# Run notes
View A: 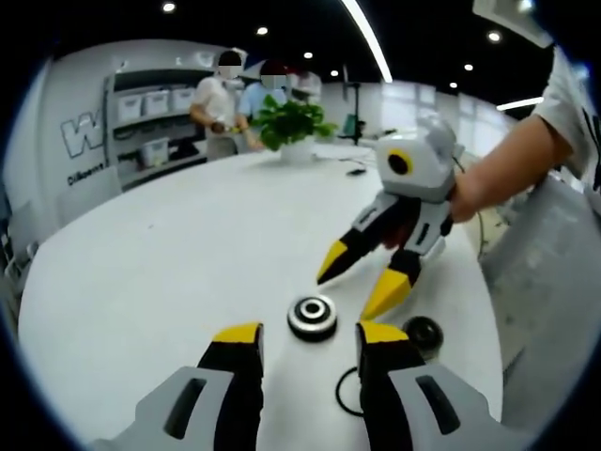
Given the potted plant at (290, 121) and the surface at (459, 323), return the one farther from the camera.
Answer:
the potted plant at (290, 121)
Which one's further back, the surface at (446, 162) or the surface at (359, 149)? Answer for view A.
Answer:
the surface at (359, 149)
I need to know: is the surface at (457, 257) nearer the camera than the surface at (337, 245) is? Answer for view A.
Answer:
no
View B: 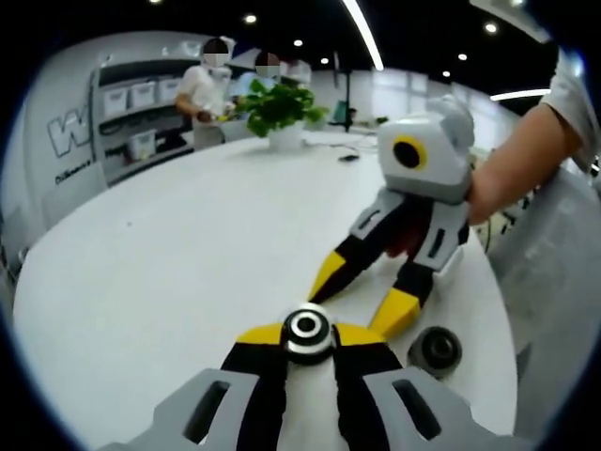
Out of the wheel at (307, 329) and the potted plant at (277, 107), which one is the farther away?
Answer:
the potted plant
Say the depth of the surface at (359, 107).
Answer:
165.2 inches
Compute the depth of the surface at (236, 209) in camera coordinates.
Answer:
12.5 inches
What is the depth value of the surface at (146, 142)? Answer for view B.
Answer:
59.2 inches
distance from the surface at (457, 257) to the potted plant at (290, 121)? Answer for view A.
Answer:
28.2 inches
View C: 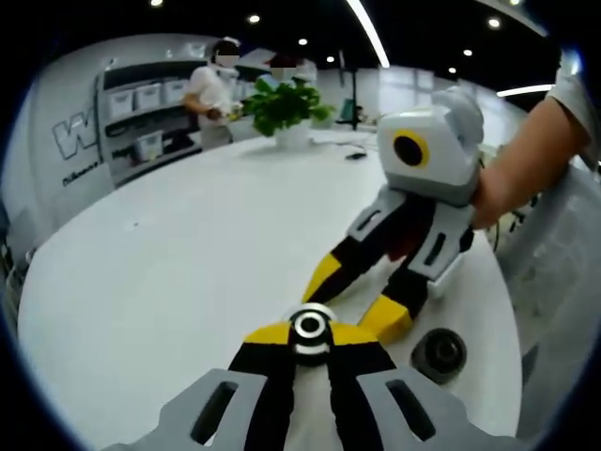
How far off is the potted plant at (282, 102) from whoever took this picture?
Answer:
24.4 inches
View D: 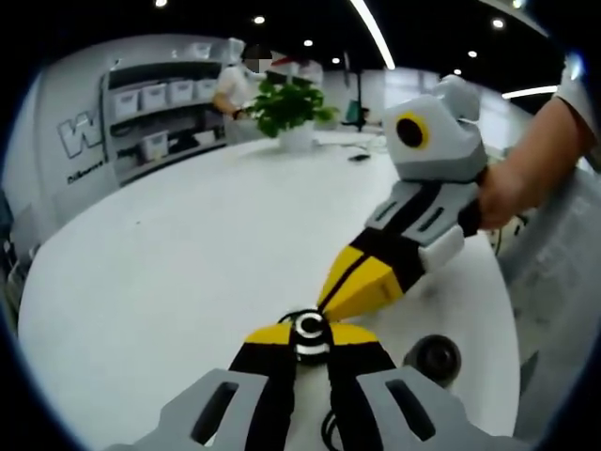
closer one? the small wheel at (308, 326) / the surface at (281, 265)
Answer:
the small wheel at (308, 326)
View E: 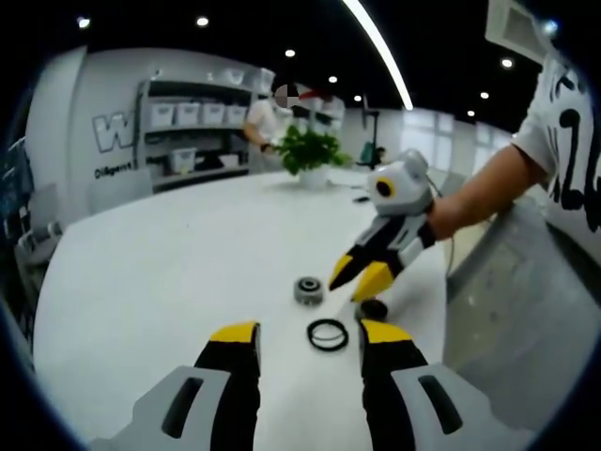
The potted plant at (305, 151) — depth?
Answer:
33.8 inches
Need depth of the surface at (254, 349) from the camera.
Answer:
3.0 inches
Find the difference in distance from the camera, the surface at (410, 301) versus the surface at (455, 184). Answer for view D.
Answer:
1.8 inches
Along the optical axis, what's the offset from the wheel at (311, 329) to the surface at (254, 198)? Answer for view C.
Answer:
8.9 inches
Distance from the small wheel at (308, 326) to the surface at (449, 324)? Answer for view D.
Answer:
4.9 inches
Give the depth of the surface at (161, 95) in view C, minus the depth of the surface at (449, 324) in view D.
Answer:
46.0 inches
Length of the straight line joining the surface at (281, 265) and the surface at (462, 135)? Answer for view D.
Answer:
7.8 inches
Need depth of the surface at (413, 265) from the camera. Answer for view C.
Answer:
4.4 inches
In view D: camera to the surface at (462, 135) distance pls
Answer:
3.5 inches
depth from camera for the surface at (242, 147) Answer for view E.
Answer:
116.6 inches
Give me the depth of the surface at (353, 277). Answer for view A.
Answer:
8.8 inches
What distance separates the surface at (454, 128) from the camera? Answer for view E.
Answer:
133.5 inches
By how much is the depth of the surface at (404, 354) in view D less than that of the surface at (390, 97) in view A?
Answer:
146.4 inches
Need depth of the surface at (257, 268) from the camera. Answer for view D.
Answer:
7.9 inches
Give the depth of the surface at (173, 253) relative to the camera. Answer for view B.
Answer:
8.5 inches
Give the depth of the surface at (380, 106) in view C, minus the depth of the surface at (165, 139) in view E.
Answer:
78.5 inches
